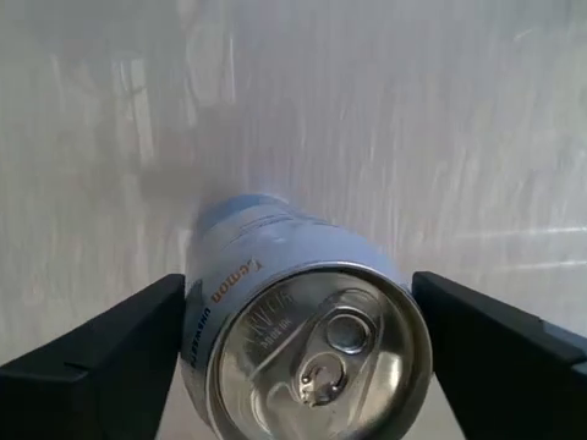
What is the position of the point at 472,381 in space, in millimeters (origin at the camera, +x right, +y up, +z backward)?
(37, -33, -83)

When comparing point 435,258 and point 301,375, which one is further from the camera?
point 435,258

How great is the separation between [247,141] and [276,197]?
0.033m

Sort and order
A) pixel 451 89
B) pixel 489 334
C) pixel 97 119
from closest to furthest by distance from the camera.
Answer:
1. pixel 489 334
2. pixel 97 119
3. pixel 451 89

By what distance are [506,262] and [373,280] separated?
182 mm

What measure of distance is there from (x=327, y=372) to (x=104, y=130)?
15.8 cm

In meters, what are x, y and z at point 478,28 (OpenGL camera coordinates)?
(0.094, 0.097, -0.207)

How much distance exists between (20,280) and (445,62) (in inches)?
9.69

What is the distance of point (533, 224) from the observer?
235 millimetres

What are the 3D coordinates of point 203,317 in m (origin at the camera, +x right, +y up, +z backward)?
(-0.020, -0.022, -0.087)

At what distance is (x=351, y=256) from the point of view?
8.9cm

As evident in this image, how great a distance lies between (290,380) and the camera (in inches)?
3.57

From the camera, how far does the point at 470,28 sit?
206mm

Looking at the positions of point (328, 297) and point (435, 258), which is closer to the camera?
point (328, 297)

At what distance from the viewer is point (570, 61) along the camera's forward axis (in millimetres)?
219

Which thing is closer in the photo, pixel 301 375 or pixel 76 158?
pixel 301 375

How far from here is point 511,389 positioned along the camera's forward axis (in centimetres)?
7.2

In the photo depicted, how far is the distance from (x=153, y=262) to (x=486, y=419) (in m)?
0.167

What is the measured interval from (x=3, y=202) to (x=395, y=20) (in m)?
0.214

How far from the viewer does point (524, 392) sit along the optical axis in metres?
0.070

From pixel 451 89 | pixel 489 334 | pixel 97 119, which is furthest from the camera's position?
pixel 451 89

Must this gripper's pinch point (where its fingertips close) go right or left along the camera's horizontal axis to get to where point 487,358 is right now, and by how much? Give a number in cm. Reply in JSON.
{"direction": "right", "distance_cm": 3.4}

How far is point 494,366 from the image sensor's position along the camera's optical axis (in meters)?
0.076

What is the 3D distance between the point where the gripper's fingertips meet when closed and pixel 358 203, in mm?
114

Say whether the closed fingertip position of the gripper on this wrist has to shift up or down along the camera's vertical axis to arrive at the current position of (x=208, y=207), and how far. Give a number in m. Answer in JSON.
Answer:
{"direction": "up", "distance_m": 0.025}

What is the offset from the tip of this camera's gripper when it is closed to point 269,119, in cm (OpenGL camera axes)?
(-1.5, 6.9, -8.9)

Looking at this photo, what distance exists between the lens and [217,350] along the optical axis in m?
0.082
